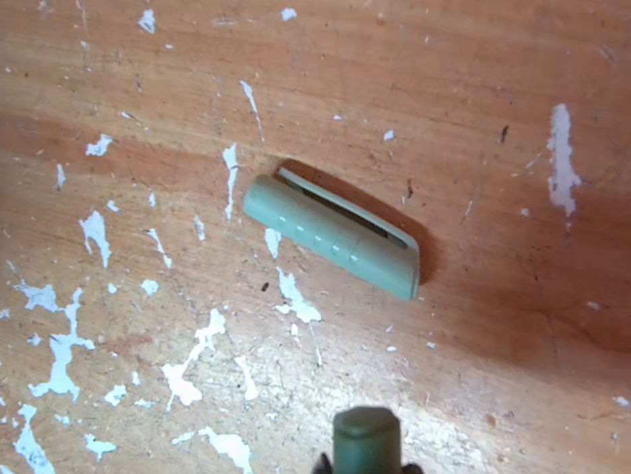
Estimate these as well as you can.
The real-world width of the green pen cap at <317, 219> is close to 1.7 centimeters.
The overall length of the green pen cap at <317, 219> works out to 5.6 centimeters.
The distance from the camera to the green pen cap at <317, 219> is 13.5 centimeters.
